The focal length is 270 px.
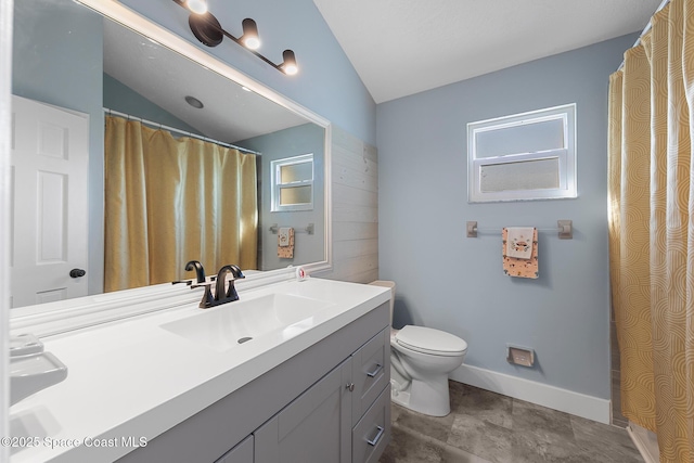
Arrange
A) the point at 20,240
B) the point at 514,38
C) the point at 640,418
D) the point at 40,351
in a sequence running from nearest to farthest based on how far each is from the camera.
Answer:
1. the point at 40,351
2. the point at 20,240
3. the point at 640,418
4. the point at 514,38

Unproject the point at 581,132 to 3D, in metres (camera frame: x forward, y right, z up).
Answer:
(1.66, 1.43, 0.60)

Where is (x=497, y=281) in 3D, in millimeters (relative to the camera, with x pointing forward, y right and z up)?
(1898, 1046, -347)

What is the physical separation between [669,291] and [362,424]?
1.21m

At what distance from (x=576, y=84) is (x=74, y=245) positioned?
255 centimetres

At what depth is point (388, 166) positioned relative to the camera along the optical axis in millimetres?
2318

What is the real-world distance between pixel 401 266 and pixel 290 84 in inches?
60.7

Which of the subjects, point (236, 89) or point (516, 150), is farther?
point (516, 150)

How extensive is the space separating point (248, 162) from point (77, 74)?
24.7 inches

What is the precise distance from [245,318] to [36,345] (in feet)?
2.06

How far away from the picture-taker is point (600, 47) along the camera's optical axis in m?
1.60

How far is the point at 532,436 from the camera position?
4.93 feet

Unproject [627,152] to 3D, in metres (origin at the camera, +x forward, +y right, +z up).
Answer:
(1.32, 1.36, 0.38)

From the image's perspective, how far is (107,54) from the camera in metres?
0.86

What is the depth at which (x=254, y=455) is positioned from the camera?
0.64 metres

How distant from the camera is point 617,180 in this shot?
1.45m

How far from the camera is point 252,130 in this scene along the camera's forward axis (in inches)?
52.5

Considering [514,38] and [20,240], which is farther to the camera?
[514,38]

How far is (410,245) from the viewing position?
222 cm

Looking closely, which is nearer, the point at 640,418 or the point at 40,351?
the point at 40,351

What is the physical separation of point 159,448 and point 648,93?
2.13 meters

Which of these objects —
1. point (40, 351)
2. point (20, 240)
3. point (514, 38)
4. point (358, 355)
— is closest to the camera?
point (40, 351)

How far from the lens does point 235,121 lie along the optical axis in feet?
4.14
